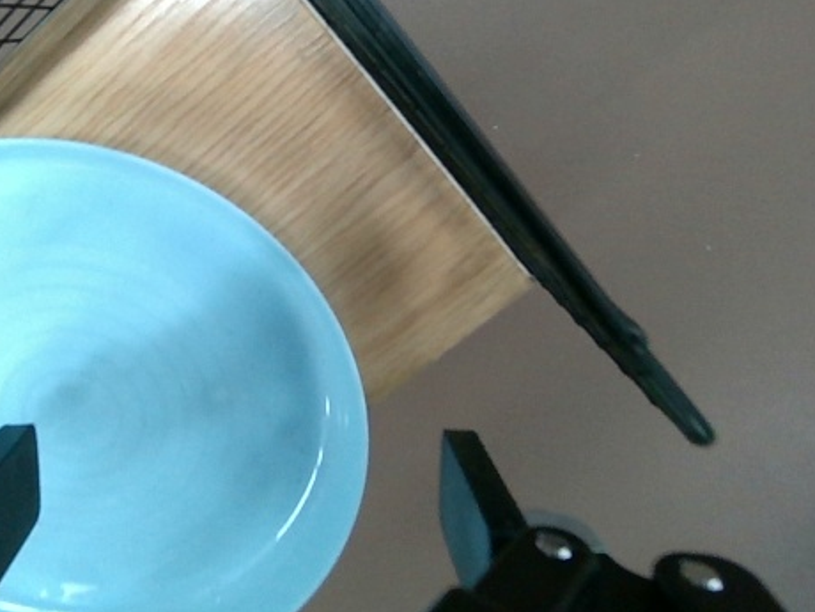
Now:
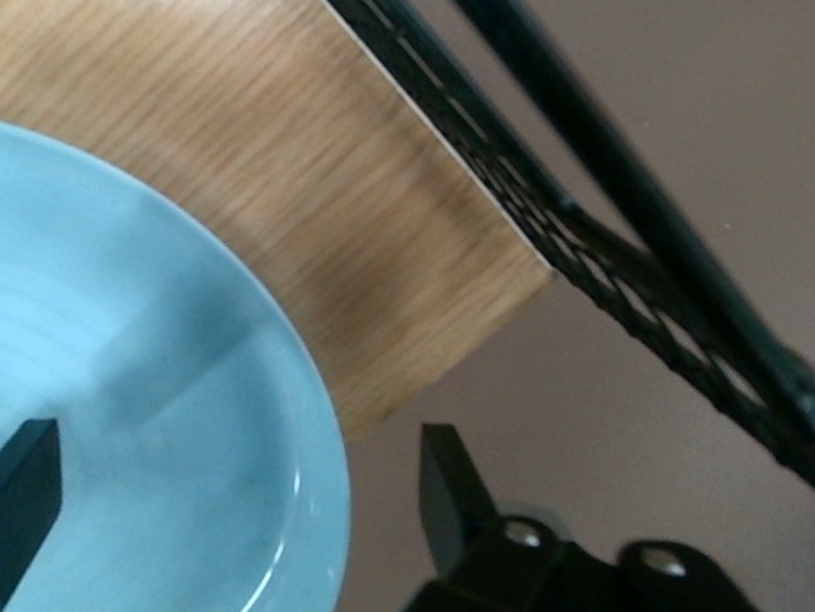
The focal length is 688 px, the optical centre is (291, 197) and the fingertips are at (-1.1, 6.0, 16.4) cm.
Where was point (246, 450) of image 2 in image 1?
[288, 407]
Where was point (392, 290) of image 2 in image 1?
[405, 286]
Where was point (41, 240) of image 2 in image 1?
[146, 239]
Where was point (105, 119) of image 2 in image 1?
[196, 151]
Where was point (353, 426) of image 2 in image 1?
[373, 391]
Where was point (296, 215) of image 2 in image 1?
[335, 227]
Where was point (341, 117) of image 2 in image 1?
[371, 155]
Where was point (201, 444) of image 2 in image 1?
[256, 398]
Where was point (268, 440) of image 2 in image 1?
[305, 401]
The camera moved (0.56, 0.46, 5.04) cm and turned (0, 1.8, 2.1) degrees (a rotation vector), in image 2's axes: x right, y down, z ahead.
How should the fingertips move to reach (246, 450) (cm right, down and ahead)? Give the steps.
Same point in image 1: (288, 407)
Lens distortion: small
Without the rotation = (288, 407) rotated by (0, -1.8, -2.1) degrees = (274, 407)
Shift in y = 407 - 450 = -43 px
Pixels from centre = 407 - 197 = 210 px
Depth = (focal length * move down - pixels from centre * move ahead) / shift = (688 * 0.46 - 210 * 5.04) / (-43) = (316.48 - 1058.4) / (-43) = -741.92 / (-43) = 17.3 cm
Right of the camera = (x - centre x) * depth / focal length = (246 - 291) * 17.3 / 688 = -1.1 cm
Down from the camera = (y - centre y) * depth / focal length = (450 - 197) * 17.3 / 688 = 6.4 cm
From the fingertips = (right, down, depth) - fingertips = (-1.1, 6.4, 17.3) - (-1.1, 6.0, 16.4) = (0.0, 0.4, 0.9) cm
Would the fingertips close on that exact spot? maybe
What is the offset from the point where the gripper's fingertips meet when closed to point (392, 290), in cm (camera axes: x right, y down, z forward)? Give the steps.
Same point in image 1: (405, 286)
Lens distortion: small
Without the rotation = (405, 286) rotated by (0, -1.8, -2.1) degrees = (386, 282)
Shift in y = 282 - 290 = -8 px, too small to triangulate
Depth ~ 16.3 cm
Right of the camera = (x - centre x) * depth / focal length = (392 - 291) * 16.3 / 688 = 2.4 cm
Down from the camera = (y - centre y) * depth / focal length = (290 - 197) * 16.3 / 688 = 2.2 cm
From the fingertips = (right, down, depth) - fingertips = (2.4, 2.2, 16.3) - (-1.1, 6.0, 16.4) = (3.5, -3.8, -0.1) cm
Would the fingertips close on that exact spot? no
